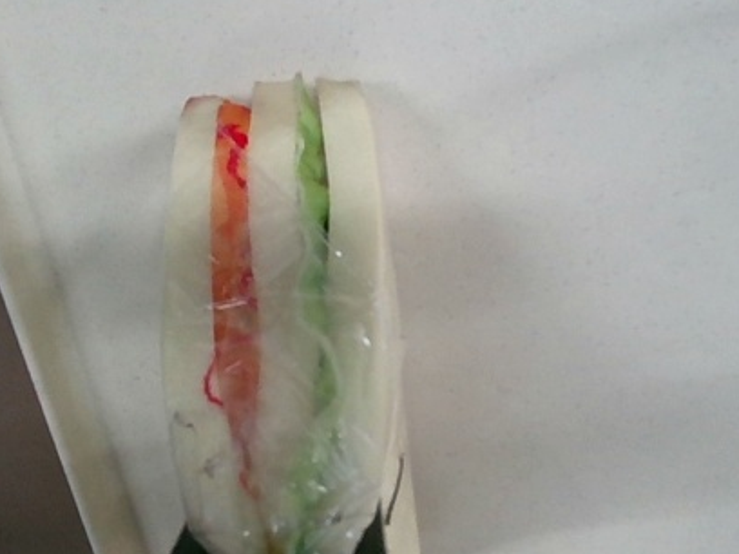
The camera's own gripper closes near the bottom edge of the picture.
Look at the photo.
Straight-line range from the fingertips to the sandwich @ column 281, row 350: 5.2 centimetres.
